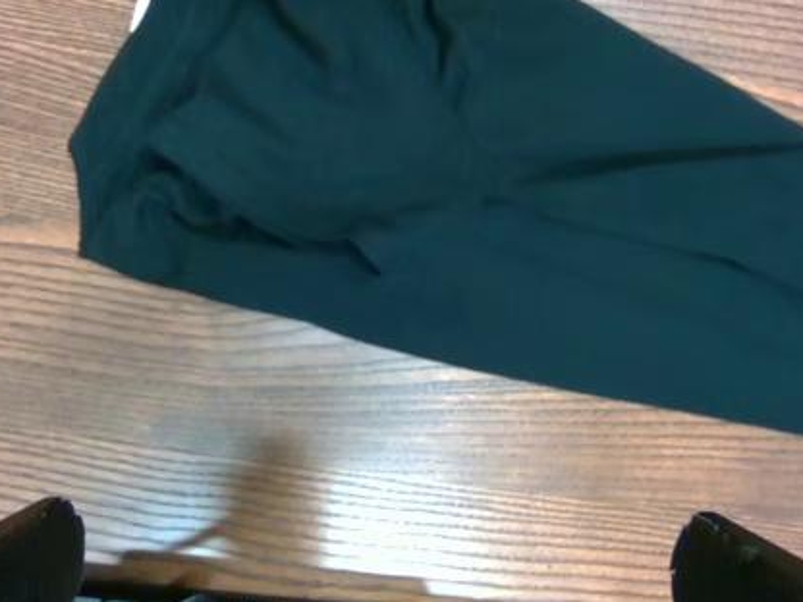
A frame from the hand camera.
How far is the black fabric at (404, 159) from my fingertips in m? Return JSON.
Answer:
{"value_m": 0.299}
